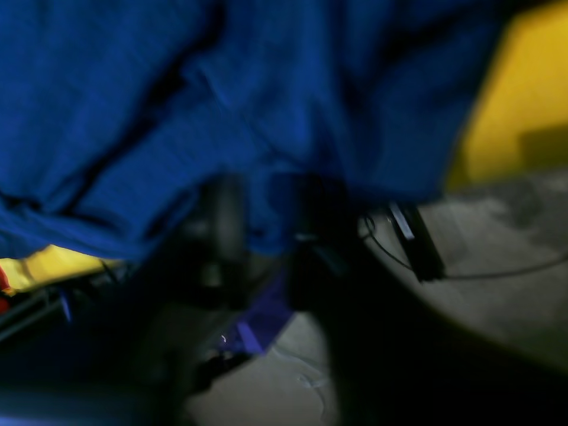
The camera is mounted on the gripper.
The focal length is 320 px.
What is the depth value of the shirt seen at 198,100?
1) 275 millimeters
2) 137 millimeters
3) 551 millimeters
2) 137 millimeters
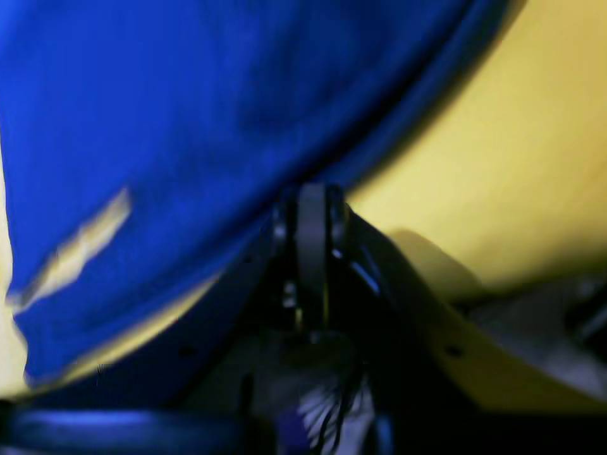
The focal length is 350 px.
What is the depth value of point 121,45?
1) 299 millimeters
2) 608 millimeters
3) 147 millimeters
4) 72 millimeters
1) 299 millimeters
